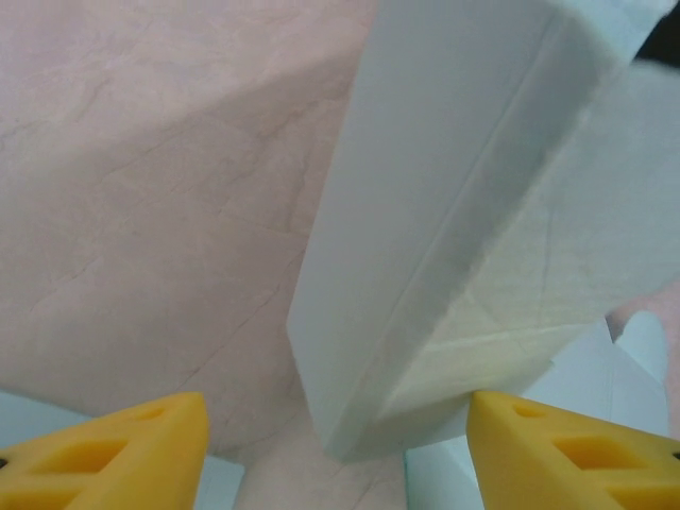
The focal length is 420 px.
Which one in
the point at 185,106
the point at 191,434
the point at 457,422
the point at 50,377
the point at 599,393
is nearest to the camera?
the point at 191,434

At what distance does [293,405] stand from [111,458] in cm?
14.3

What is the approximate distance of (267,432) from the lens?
0.655 ft

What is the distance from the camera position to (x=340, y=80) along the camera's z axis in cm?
30.8

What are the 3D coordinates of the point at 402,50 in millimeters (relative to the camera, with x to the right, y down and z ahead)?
(11, -34, 68)

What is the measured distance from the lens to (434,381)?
0.279ft

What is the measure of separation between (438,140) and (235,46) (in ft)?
0.95

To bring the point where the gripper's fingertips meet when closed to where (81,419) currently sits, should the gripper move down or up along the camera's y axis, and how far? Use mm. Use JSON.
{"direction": "down", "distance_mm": 39}

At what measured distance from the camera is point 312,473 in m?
0.20

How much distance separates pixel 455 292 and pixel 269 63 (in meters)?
0.29

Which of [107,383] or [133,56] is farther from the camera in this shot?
[133,56]

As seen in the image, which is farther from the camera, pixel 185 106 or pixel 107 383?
pixel 185 106

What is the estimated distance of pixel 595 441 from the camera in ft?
0.23

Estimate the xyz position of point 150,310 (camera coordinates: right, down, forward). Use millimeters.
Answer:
(-95, 28, 214)

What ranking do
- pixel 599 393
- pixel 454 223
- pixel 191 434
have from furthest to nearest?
pixel 599 393 → pixel 191 434 → pixel 454 223

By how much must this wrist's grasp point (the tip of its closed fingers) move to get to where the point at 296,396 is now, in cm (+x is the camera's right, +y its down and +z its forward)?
(-1.9, 3.6, 11.7)

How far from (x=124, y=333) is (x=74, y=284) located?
0.124 ft

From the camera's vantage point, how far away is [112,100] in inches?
10.39

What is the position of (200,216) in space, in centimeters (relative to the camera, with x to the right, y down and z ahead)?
(-7.7, -2.3, 24.1)

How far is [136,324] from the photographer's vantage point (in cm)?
21.0

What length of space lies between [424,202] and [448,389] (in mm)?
45

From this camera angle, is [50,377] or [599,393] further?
[599,393]

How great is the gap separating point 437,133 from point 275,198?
0.653ft

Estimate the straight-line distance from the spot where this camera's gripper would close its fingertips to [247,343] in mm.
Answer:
132

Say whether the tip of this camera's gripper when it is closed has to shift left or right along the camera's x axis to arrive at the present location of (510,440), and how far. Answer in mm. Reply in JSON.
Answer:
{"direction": "right", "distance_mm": 30}

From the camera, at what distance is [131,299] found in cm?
21.5

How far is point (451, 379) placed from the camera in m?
0.09
